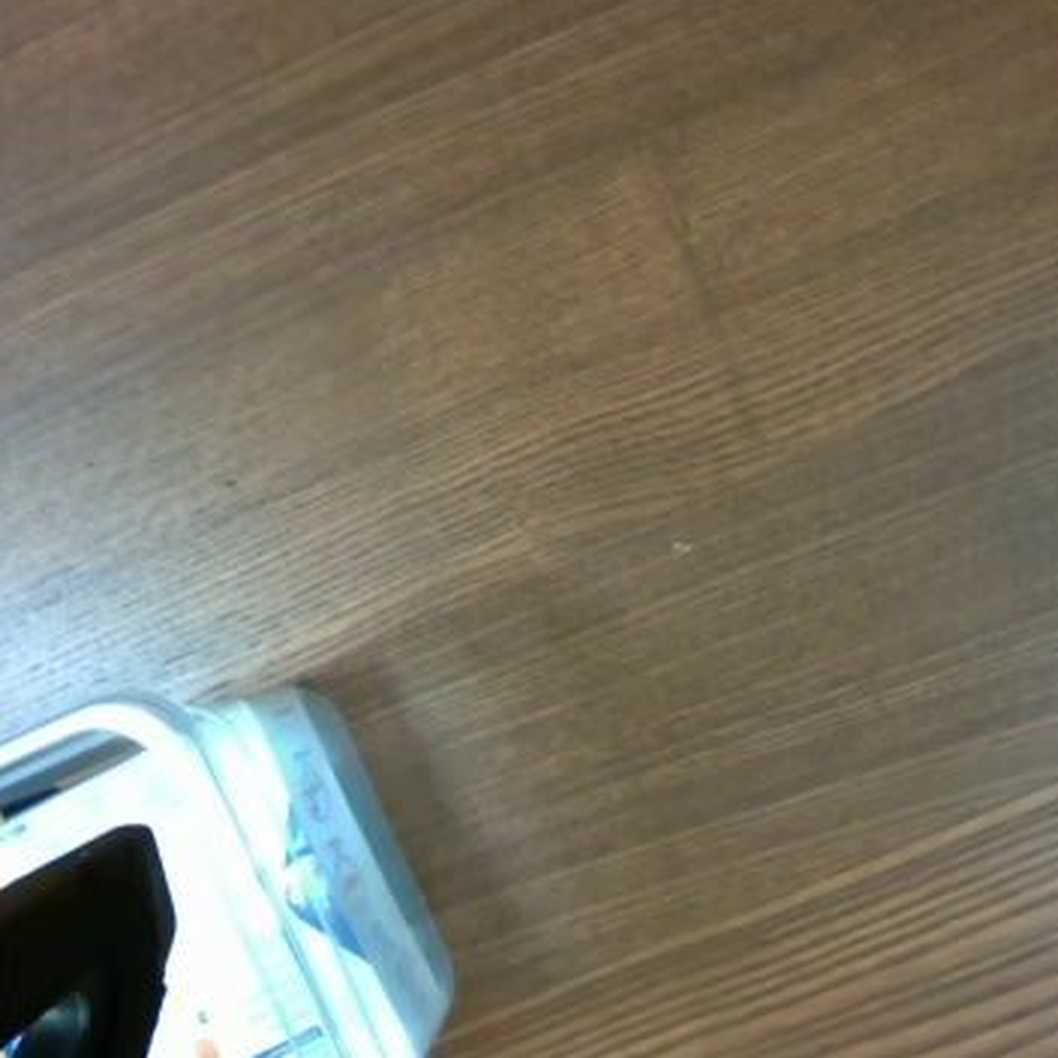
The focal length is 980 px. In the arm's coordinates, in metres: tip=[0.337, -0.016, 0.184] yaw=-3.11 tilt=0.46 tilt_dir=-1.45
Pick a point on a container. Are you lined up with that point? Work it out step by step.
Container: at (305, 975)
Going straight down, the gripper lands at: (693, 657)
Error right in the image ≈ -0.099 m
Error up in the image ≈ -0.078 m
Image right, in the arm's axes = (cos(yaw), sin(yaw)) = (cos(-3.11), sin(-3.11)) = (-1.000, -0.032)
Image up, in the arm's axes = (-sin(yaw), cos(yaw)) = (0.032, -1.000)
Move = error right * image right + error up * image up = -0.099 * (-1.000, -0.032) + (-0.078) * (0.032, -1.000) = (0.097, 0.081) m
Goal = tip + move = (0.337, -0.016) + (0.097, 0.081) = (0.434, 0.065) m
Distance to move = sqrt(0.097^2 + 0.081^2) = 0.126 m
Lined up (within 0.02 m)? 0.126 >= 0.02, so no
